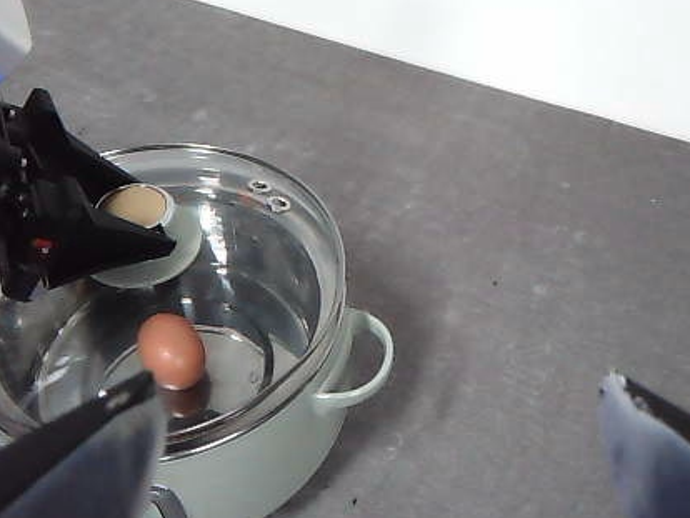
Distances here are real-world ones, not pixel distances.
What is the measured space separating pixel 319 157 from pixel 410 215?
12.4 centimetres

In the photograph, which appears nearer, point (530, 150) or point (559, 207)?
point (559, 207)

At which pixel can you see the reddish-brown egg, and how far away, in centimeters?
[174, 350], 51.2 centimeters

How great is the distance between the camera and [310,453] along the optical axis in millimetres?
492

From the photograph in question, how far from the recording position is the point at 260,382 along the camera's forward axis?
22.01 inches

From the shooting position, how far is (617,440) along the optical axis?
0.399 ft

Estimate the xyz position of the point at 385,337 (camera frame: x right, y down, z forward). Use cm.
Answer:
(2.6, 5.0, 48.2)

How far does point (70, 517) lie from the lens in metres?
0.10

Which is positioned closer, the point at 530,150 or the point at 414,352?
the point at 414,352

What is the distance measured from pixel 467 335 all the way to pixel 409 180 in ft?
0.65

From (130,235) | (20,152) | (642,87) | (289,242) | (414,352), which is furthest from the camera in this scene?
(642,87)

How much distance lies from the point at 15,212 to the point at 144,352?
14.9cm

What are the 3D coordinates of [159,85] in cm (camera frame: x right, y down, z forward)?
(-21.0, -19.7, 86.2)

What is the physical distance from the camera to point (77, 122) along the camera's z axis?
2.663 feet

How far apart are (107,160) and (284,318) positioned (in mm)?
177

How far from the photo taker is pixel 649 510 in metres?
0.11

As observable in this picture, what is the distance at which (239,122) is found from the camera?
0.82 m

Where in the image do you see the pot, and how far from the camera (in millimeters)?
[255, 475], 457 millimeters

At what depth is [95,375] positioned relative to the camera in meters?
0.57
